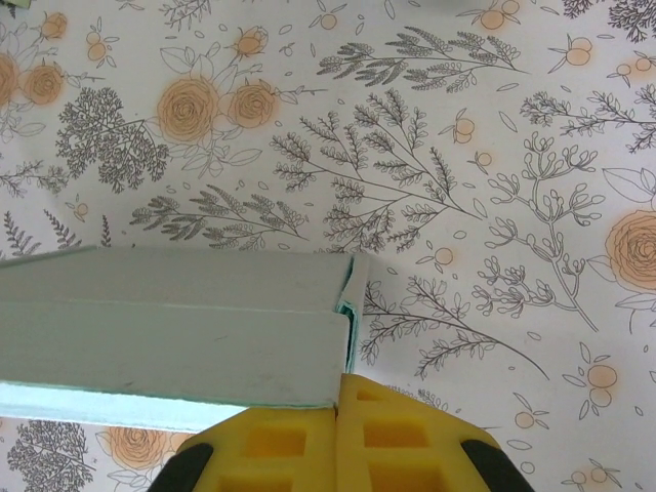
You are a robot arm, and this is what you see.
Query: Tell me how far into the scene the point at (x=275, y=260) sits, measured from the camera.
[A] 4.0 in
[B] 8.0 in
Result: B
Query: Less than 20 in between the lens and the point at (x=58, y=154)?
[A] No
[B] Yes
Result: B
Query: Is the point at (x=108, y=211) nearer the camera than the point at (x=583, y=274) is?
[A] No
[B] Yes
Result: A
